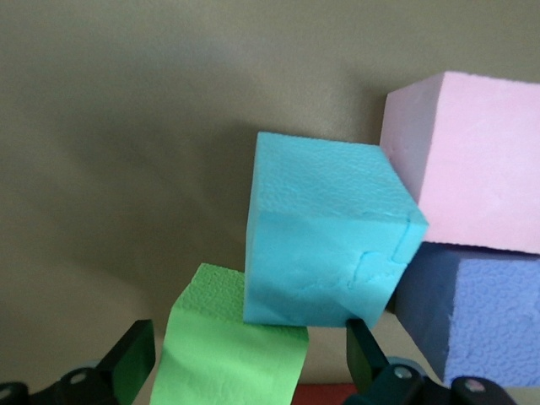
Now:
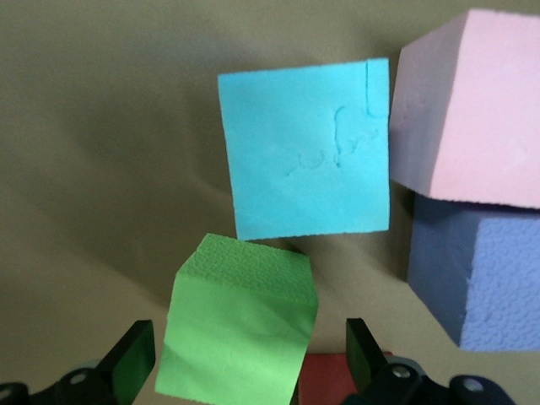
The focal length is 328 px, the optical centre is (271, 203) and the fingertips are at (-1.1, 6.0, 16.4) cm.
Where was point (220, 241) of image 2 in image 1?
[214, 272]
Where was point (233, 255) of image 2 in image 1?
[226, 287]
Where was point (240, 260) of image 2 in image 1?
[234, 292]
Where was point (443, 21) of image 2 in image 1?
[423, 74]
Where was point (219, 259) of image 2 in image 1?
[213, 291]
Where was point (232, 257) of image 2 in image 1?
[226, 289]
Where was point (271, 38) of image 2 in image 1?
[266, 80]
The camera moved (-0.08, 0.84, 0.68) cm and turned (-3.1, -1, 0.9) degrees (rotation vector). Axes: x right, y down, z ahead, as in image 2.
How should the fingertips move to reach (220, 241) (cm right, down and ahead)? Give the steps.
Match in image 1: (214, 272)
Lens distortion: small
Without the rotation = (214, 272) rotated by (3.1, 1, -0.9) degrees = (221, 254)
Disparity in y = 254 - 241 = 13 px
Pixels from centre = 254 - 203 = 51 px
Depth = (focal length * move down - pixels from centre * move ahead) / disparity = (328 * 0.84 - 51 * 0.68) / 13 = (275.52 - 34.68) / 13 = 240.84 / 13 = 18.5 cm
Right of the camera = (x - centre x) * depth / focal length = (220 - 271) * 18.5 / 328 = -2.9 cm
Down from the camera = (y - centre y) * depth / focal length = (241 - 203) * 18.5 / 328 = 2.1 cm
From the fingertips = (right, down, depth) - fingertips = (-2.9, 2.1, 18.5) - (-1.1, 6.0, 16.4) = (-1.8, -3.9, 2.1) cm
Between the fingers? no
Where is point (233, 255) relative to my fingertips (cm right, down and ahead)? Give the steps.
Match in image 1: (226, 287)
Lens distortion: small
Without the rotation = (226, 287) rotated by (3.1, 1, -0.9) degrees = (234, 269)
Disparity in y = 269 - 255 = 14 px
Pixels from centre = 269 - 203 = 66 px
Depth = (focal length * move down - pixels from centre * move ahead) / disparity = (328 * 0.84 - 66 * 0.68) / 14 = (275.52 - 44.88) / 14 = 230.64 / 14 = 16.5 cm
Right of the camera = (x - centre x) * depth / focal length = (233 - 271) * 16.5 / 328 = -1.9 cm
Down from the camera = (y - centre y) * depth / focal length = (255 - 203) * 16.5 / 328 = 2.6 cm
From the fingertips = (right, down, depth) - fingertips = (-1.9, 2.6, 16.5) - (-1.1, 6.0, 16.4) = (-0.8, -3.4, 0.1) cm
Between the fingers? no
